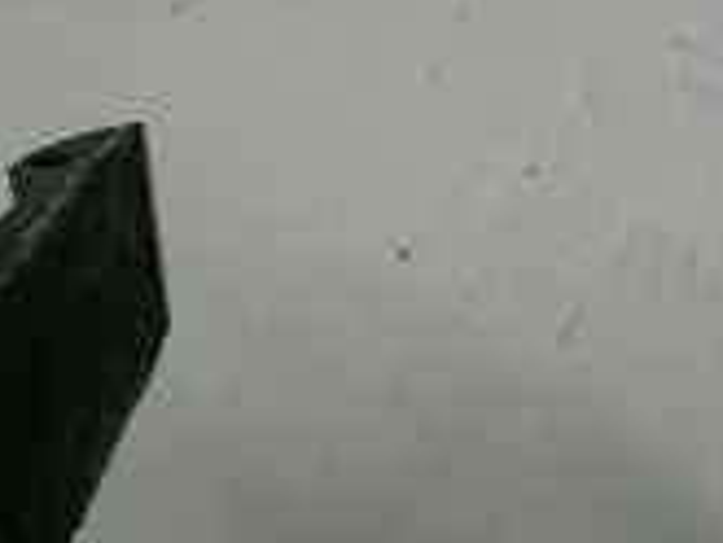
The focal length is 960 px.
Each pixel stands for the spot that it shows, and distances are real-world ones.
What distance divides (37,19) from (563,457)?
13.2cm

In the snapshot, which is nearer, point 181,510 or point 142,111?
point 181,510

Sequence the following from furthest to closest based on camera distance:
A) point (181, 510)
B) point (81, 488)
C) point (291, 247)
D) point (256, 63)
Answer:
1. point (256, 63)
2. point (291, 247)
3. point (181, 510)
4. point (81, 488)

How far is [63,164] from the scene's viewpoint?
0.100m

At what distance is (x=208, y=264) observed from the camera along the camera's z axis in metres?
0.155

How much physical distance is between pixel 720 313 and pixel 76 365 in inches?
3.81

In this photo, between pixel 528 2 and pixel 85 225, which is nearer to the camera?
pixel 85 225

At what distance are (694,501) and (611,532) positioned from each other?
12 mm

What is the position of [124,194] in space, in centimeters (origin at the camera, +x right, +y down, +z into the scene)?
(-2.5, -0.8, 10.4)

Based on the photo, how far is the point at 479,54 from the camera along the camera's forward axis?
17.7 centimetres

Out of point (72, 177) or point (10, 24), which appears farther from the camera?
point (10, 24)

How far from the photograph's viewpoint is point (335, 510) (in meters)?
0.132

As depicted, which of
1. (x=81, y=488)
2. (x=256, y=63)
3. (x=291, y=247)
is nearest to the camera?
(x=81, y=488)

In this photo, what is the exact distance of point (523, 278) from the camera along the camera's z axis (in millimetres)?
149

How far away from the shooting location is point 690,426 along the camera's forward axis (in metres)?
0.134

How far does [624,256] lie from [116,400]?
8.5cm

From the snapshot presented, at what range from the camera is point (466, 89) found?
17.2cm

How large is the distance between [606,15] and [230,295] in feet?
0.299

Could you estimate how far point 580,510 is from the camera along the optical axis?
129 millimetres

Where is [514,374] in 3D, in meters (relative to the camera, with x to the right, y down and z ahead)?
(0.023, 0.015, 0.140)

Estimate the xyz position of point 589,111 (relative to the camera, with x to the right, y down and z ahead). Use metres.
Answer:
(0.041, -0.029, 0.167)

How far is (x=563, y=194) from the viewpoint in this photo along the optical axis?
157 mm
